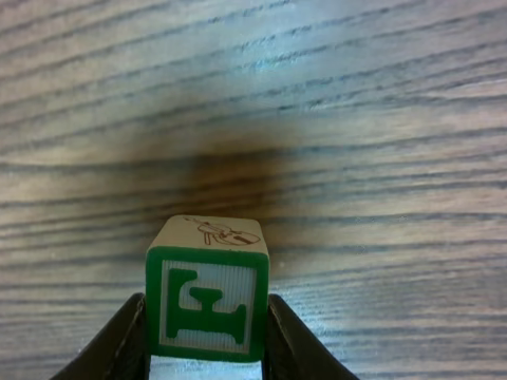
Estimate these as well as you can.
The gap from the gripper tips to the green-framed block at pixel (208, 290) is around 17 millimetres.
